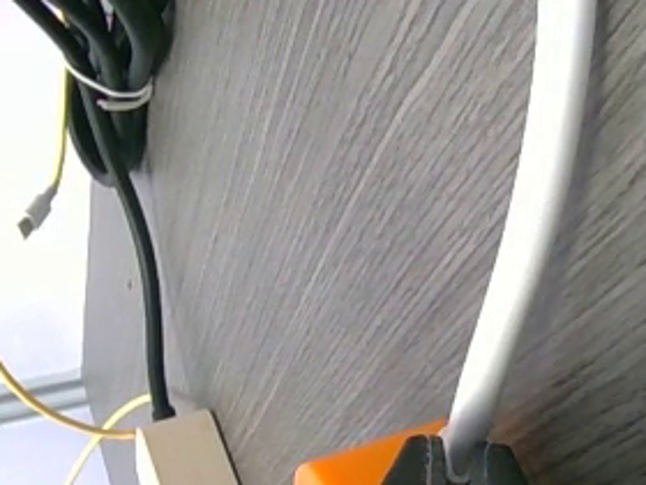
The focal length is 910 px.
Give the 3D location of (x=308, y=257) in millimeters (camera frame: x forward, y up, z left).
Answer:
(235, -4, 3)

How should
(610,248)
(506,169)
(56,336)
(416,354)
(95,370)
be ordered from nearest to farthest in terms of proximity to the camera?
(610,248) → (506,169) → (416,354) → (95,370) → (56,336)

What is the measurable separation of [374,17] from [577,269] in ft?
0.238

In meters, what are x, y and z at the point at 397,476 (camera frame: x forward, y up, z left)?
(0.119, -0.031, -0.010)

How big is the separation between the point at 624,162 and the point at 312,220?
119 millimetres

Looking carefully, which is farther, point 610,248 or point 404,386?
point 404,386

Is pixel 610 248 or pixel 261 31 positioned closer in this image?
pixel 610 248

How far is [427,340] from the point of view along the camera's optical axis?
0.178 meters

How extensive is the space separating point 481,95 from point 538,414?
0.052 metres

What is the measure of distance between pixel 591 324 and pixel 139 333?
40.2 centimetres

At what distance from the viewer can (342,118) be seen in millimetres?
200

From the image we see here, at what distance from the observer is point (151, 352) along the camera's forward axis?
40.1 centimetres

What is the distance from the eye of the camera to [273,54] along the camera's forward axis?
234 mm

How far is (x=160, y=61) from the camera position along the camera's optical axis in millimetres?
343

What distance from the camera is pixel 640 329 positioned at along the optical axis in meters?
0.117

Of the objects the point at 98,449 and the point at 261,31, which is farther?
the point at 98,449

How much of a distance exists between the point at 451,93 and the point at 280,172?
0.095 m

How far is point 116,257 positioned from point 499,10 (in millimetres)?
414

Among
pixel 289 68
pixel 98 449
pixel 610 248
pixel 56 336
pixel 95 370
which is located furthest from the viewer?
pixel 98 449

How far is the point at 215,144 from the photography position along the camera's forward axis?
0.977ft

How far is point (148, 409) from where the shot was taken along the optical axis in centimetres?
51.1

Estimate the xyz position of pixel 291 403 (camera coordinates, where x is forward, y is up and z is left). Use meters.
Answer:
(0.270, -0.048, 0.009)

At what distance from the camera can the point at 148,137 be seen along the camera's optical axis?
386 millimetres
